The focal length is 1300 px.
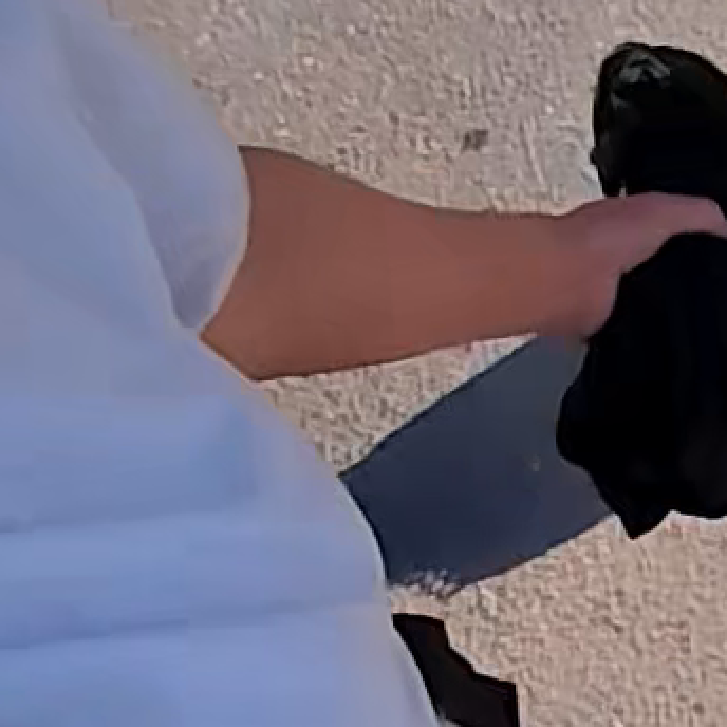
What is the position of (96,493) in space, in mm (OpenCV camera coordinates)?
(-47, 23, 247)

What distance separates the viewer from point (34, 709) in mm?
231

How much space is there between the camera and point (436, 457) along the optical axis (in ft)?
4.613

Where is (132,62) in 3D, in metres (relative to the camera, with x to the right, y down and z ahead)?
(-0.047, -0.062, 0.275)

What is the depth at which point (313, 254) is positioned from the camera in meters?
0.456

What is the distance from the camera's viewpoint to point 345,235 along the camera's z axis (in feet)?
1.533

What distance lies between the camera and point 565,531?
1347 mm

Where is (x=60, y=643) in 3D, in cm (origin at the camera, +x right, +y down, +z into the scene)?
(-5.1, 4.8, 23.6)

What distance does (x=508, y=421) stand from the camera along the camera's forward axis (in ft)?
4.602

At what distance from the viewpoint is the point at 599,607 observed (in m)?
1.318

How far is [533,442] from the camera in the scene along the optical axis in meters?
1.385

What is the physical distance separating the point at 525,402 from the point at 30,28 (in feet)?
3.895

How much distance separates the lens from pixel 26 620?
23.3 centimetres
